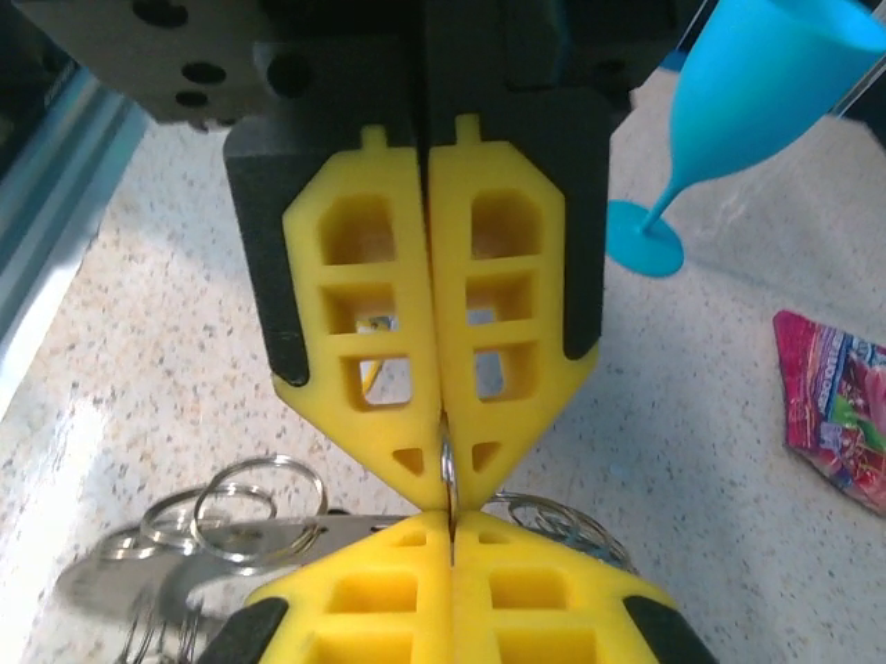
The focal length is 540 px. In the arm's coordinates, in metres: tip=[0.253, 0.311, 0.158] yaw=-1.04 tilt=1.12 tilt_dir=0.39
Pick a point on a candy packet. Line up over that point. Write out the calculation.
Candy packet: at (832, 370)
Going straight down, the gripper lands at: (347, 648)
Offset right in the image ≈ 0.274 m
Offset up in the image ≈ 0.153 m
Image right, in the arm's axes = (cos(yaw), sin(yaw)) = (cos(-1.04), sin(-1.04)) = (0.506, -0.862)
Image up, in the arm's axes = (-sin(yaw), cos(yaw)) = (0.862, 0.506)
Move = offset right × image right + offset up × image up = 0.274 × (0.506, -0.862) + 0.153 × (0.862, 0.506) = (0.271, -0.159) m
Goal = tip + move = (0.253, 0.311) + (0.271, -0.159) = (0.524, 0.152) m
Distance to move = √(0.271² + (-0.159)²) = 0.314 m
Lined up before the move (within 0.02 m)? 0.314 ≥ 0.02, so no
